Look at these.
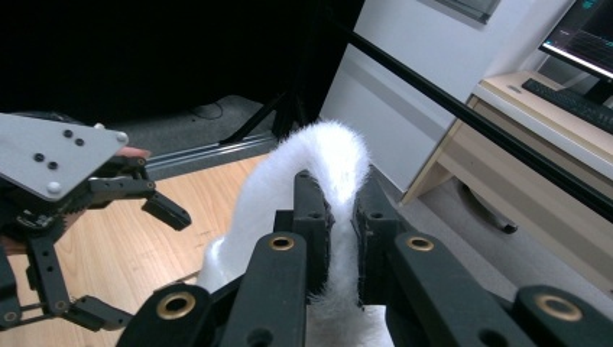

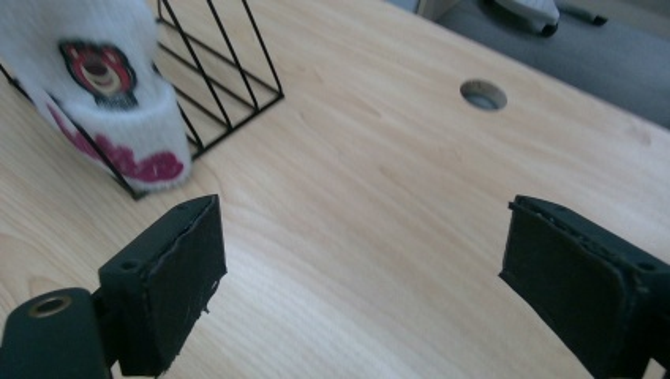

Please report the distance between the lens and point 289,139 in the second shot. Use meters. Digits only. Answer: 0.30
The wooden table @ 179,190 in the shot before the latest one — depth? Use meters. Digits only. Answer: 0.60
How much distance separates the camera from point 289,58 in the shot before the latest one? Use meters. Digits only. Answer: 1.77
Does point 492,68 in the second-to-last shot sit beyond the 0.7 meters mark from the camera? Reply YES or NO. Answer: YES
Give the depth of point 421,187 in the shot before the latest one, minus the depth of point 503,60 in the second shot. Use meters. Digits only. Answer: 1.29
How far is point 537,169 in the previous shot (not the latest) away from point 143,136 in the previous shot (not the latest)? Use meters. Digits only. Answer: 1.64
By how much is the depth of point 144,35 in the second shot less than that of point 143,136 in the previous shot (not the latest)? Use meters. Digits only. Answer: 1.38
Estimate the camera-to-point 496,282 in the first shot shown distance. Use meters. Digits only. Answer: 1.46
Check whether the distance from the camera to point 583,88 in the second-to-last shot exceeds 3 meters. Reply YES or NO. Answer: NO
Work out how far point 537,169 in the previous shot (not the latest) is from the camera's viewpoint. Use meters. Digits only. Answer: 0.90
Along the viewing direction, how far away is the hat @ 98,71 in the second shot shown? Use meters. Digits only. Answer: 0.19
